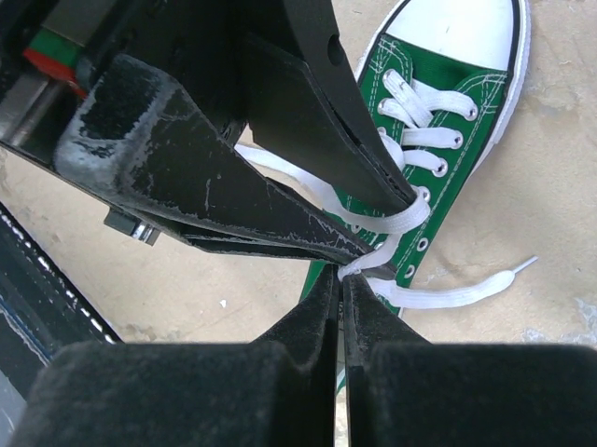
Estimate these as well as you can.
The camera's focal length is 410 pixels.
What's the depth to the point at (237,22)? I need it in centimetres. Round it.
about 10 cm
What's the depth to the point at (61,251)? I need it in centimetres. Round it.
about 37 cm
What's the depth to the point at (333,37)? I need it in centimetres. Round it.
about 11 cm
What's the depth to the point at (331,89)? I need it in centimetres. Round it.
about 11 cm
What's the depth to the point at (12,401)? I need it in centimetres. Round it.
about 39 cm
